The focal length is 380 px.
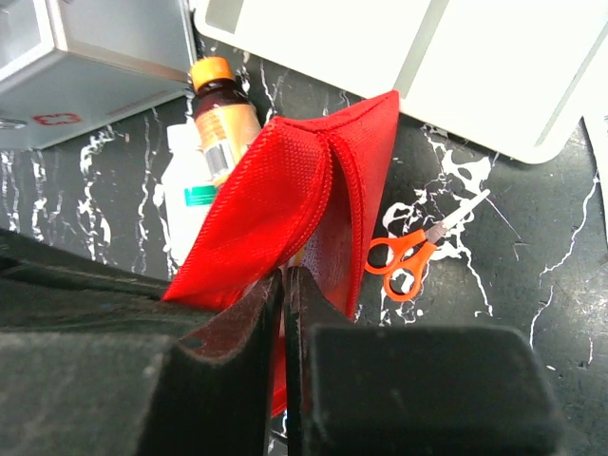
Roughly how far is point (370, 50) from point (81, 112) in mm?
237

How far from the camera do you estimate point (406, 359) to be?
0.032 m

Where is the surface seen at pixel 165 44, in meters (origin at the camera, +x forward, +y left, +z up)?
(0.266, 0.100, 0.135)

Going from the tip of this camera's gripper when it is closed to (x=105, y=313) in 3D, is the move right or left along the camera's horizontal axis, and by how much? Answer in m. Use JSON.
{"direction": "left", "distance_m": 0.051}

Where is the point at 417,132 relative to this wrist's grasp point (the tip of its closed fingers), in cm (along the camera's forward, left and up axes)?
(8.2, -7.8, 7.8)

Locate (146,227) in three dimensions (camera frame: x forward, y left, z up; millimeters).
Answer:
(354, 150, 4)

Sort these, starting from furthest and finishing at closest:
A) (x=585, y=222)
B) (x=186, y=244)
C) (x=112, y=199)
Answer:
(x=112, y=199)
(x=186, y=244)
(x=585, y=222)

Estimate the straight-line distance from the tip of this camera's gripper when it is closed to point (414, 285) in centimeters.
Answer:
12.4

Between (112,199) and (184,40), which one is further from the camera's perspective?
(112,199)

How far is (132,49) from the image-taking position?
23.9cm

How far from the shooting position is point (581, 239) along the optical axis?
0.662 ft

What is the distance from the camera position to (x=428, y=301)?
0.802 feet

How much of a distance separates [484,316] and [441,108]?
130 mm

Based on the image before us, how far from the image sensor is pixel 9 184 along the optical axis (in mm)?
450

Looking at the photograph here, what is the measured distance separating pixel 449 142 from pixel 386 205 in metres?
0.055

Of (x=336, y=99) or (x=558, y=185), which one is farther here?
(x=336, y=99)

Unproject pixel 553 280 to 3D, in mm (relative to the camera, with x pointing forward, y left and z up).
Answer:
(211, -142, -28)

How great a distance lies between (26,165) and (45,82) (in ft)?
0.831

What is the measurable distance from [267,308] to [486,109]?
0.591ft

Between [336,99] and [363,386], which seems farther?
[336,99]

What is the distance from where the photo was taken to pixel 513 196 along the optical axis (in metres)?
0.214

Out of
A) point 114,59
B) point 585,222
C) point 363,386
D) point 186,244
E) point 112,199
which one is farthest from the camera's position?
point 112,199

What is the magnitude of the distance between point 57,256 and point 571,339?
0.256 meters

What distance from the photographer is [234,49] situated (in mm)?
280

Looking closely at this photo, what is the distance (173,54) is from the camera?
10.71 inches

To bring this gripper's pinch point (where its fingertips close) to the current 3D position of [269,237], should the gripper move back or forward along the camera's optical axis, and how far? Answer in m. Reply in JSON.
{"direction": "back", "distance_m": 0.030}

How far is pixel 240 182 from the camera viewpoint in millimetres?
102
